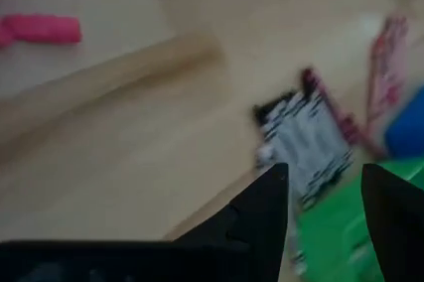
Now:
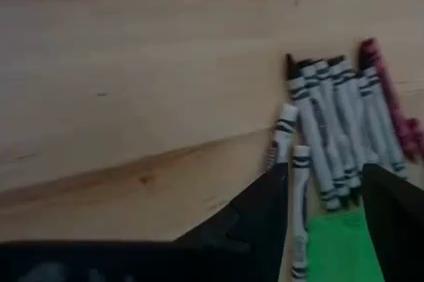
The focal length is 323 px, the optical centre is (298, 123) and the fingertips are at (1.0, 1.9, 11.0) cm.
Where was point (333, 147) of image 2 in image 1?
[303, 163]
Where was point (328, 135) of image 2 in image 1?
[297, 155]
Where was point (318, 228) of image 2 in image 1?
[305, 224]
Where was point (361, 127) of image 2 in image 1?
[317, 139]
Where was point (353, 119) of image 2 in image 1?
[310, 136]
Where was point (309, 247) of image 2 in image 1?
[301, 239]
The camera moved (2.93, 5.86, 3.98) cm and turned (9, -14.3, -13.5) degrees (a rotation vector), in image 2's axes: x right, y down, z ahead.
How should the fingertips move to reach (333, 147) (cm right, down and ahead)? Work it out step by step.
Same point in image 1: (303, 163)
Lens distortion: small
Corrected for the turn = (303, 163) rotated by (-9, 14.3, 13.5) degrees = (370, 228)
Parallax in y = 228 - 147 = 81 px
Pixels from centre = 228 - 123 = 105 px
Depth = (focal length * move down - pixels from centre * move ahead) / parallax = (323 * 5.86 - 105 * 3.98) / 81 = (1892.78 - 417.9) / 81 = 1474.88 / 81 = 18.2 cm
Right of the camera = (x - centre x) * depth / focal length = (333 - 298) * 18.2 / 323 = 2.0 cm
Down from the camera = (y - centre y) * depth / focal length = (147 - 123) * 18.2 / 323 = 1.4 cm
From the fingertips = (right, down, depth) - fingertips = (2.0, 1.4, 18.2) - (1.0, 1.9, 11.0) = (1.0, -0.5, 7.2) cm
If I closed now, would that point be between the fingertips? no
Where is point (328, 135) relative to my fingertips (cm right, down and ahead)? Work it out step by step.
Same point in image 1: (297, 155)
Lens distortion: small
Corrected for the turn = (297, 155) rotated by (-9, 14.3, 13.5) degrees = (366, 218)
Parallax in y = 218 - 135 = 83 px
Pixels from centre = 218 - 123 = 95 px
Depth = (focal length * move down - pixels from centre * move ahead) / parallax = (323 * 5.86 - 95 * 3.98) / 83 = (1892.78 - 378.1) / 83 = 1514.68 / 83 = 18.2 cm
Right of the camera = (x - centre x) * depth / focal length = (328 - 298) * 18.2 / 323 = 1.7 cm
Down from the camera = (y - centre y) * depth / focal length = (135 - 123) * 18.2 / 323 = 0.7 cm
From the fingertips = (right, down, depth) - fingertips = (1.7, 0.7, 18.2) - (1.0, 1.9, 11.0) = (0.7, -1.2, 7.2) cm
If I closed now, would that point be between the fingertips? no
